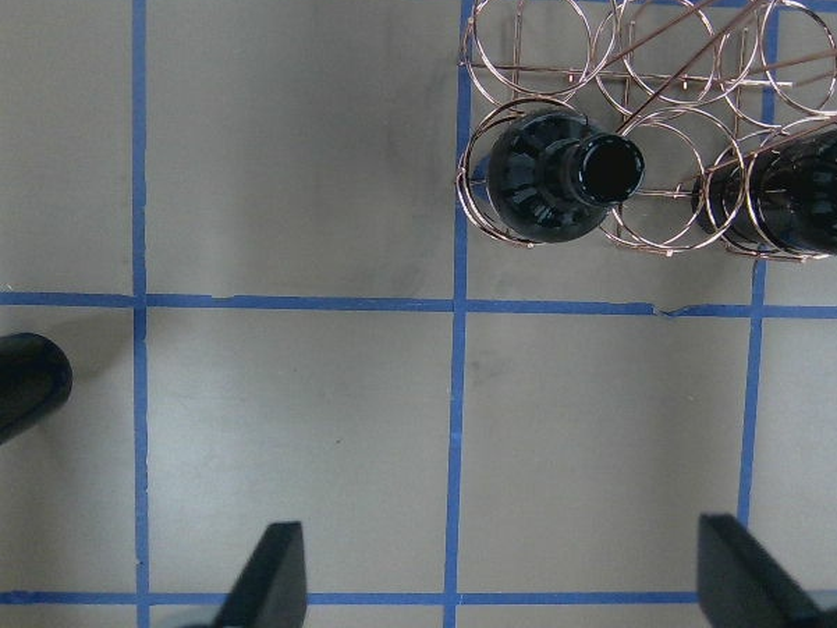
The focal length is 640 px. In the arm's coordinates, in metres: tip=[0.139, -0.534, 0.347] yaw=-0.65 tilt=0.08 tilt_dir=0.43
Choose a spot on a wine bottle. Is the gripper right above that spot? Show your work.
Wine bottle: pixel (35, 369)
Where the gripper would land: (449, 357)
Offset right in the picture: about -0.292 m
Offset up in the picture: about 0.003 m
Picture right, in the arm's axes = (cos(yaw), sin(yaw)) = (cos(-0.65), sin(-0.65)) = (0.796, -0.605)
Picture up, in the arm's axes = (-sin(yaw), cos(yaw)) = (0.605, 0.796)
Move = offset right * picture right + offset up * picture up = -0.292 * (0.796, -0.605) + 0.003 * (0.605, 0.796) = (-0.231, 0.179) m
New position = tip + move = (0.139, -0.534) + (-0.231, 0.179) = (-0.092, -0.355) m
Length of the move = sqrt((-0.231)^2 + 0.179^2) = 0.292 m
Lined up (within 0.02 m)? 0.292 >= 0.02, so no
